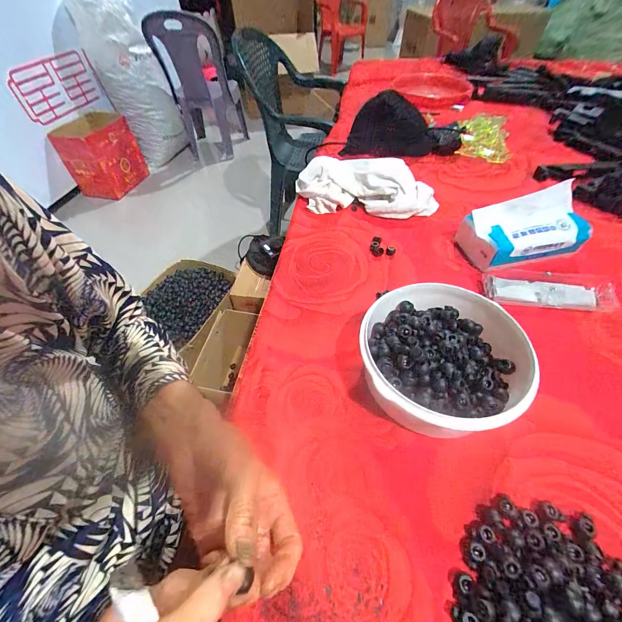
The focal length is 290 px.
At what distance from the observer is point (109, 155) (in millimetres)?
1446

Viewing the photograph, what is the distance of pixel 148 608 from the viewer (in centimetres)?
14.2

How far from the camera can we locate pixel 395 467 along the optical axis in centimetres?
29.2

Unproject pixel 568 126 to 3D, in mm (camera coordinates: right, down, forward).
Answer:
(604, -434, 690)

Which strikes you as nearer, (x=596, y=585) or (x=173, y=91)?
(x=596, y=585)

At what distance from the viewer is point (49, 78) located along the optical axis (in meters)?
1.273

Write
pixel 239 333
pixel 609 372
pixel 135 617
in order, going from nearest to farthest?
1. pixel 135 617
2. pixel 609 372
3. pixel 239 333

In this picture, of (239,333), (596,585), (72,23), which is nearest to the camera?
(596,585)

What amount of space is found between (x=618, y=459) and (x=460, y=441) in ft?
0.474

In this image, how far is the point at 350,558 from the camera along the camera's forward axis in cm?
24.7

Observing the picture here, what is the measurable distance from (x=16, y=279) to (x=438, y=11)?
6.077 feet

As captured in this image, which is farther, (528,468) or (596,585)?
(528,468)

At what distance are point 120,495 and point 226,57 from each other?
2014 millimetres

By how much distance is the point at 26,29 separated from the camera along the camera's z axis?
3.777 ft

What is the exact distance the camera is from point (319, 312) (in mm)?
415

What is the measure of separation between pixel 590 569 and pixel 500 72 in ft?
4.028

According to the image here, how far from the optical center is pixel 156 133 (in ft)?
5.406

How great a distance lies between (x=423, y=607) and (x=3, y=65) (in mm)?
1948

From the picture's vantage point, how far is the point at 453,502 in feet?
0.890

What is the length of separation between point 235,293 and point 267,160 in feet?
4.417

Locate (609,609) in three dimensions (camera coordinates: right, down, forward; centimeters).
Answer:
(21.3, 21.2, 20.9)

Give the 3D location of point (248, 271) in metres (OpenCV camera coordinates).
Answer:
(-0.187, -0.119, 0.884)

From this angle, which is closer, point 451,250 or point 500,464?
point 500,464
